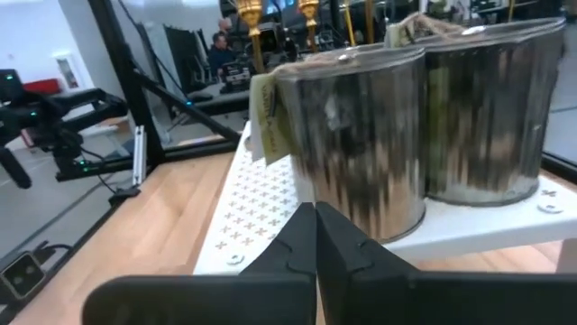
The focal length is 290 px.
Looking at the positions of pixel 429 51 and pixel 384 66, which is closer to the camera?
pixel 384 66

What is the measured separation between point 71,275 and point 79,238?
4.11 inches

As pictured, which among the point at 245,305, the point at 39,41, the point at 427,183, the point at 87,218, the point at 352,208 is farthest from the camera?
the point at 39,41

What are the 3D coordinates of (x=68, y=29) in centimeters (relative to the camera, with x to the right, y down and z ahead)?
(-295.2, -182.6, 390.5)

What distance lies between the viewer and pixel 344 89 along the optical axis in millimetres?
123

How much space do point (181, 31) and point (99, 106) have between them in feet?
14.552

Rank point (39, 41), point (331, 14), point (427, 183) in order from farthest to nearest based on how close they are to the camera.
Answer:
point (39, 41) → point (331, 14) → point (427, 183)

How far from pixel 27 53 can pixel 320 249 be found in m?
5.316

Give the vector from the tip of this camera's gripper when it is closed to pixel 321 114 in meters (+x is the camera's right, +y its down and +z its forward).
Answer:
(0.005, -0.041, 0.021)

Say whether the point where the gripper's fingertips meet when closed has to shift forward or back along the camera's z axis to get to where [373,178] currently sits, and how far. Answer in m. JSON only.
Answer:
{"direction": "forward", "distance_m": 0.028}

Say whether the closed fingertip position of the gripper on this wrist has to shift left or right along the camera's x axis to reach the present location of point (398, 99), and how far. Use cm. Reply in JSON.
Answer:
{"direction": "right", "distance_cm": 3.8}

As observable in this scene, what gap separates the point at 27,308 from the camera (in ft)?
1.159

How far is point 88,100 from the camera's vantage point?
84.8 cm

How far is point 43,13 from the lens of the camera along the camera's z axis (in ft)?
12.360

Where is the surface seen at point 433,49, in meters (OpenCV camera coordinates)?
(0.075, -0.059, 0.148)

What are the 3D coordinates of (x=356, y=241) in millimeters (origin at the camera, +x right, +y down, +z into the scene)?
(18, 19, 74)

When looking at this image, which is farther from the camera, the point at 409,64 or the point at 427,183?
the point at 427,183

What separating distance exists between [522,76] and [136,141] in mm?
746

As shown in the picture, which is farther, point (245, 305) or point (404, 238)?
point (404, 238)

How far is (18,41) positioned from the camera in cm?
378.3

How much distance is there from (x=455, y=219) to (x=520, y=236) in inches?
1.17

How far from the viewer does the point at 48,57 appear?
12.832 feet

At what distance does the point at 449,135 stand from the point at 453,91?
0.024 m

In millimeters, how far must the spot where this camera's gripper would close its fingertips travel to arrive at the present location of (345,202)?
40

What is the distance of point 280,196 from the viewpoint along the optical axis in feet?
0.721

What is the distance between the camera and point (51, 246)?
426 millimetres

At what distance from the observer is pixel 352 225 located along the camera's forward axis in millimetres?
84
